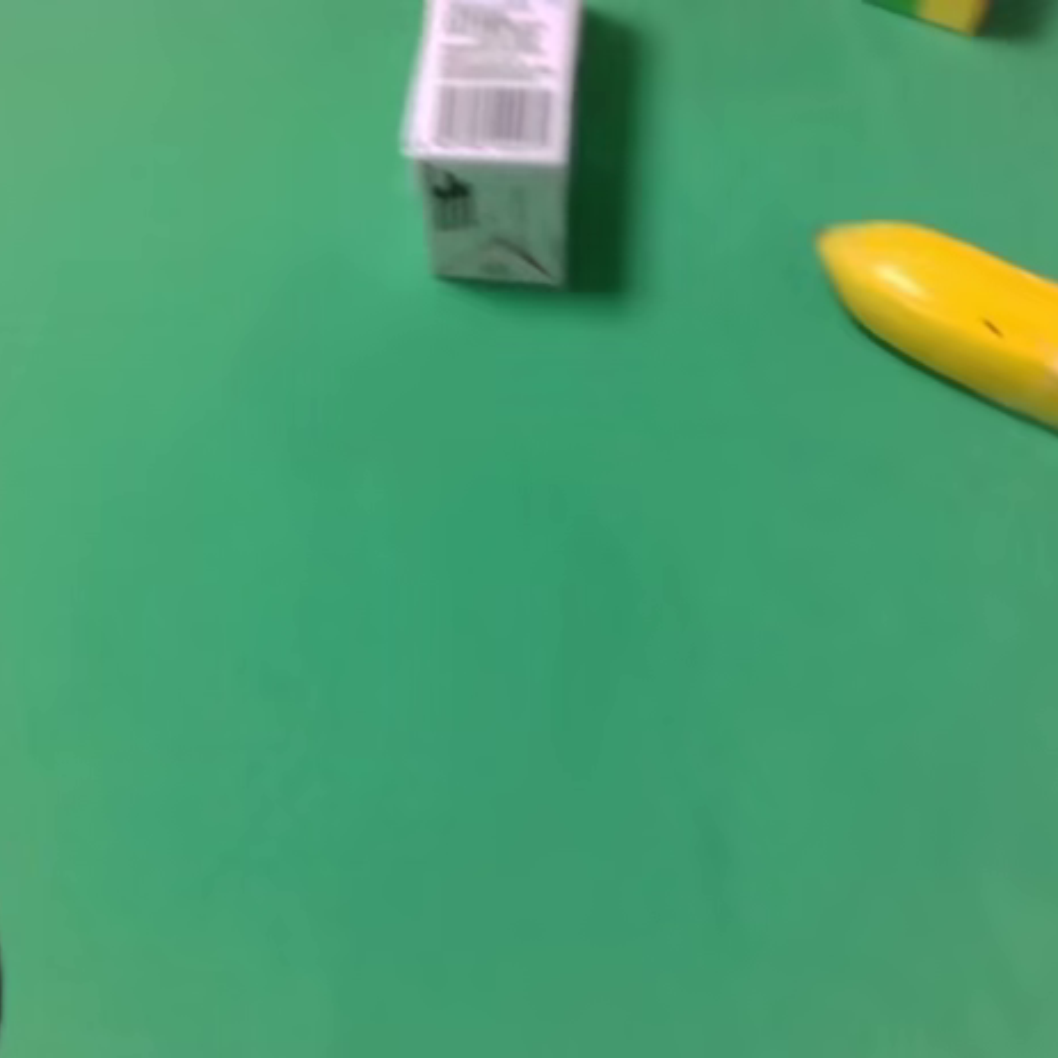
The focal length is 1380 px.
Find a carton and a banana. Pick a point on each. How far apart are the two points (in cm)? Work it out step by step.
Carton: at (497, 135), depth ≈ 36.7 cm
Banana: at (1034, 343), depth ≈ 38.6 cm
Gap in the image plane ≈ 15.7 cm
Depth gap = 38.6 - 36.7 = 1.9 cm
Straight-line distance = √(gap in the image plane² + depth gap²) = √(15.7² + 1.9²) = 15.8 cm
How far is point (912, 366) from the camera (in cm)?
41.4
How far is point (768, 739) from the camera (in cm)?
37.4
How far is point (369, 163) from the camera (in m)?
0.43
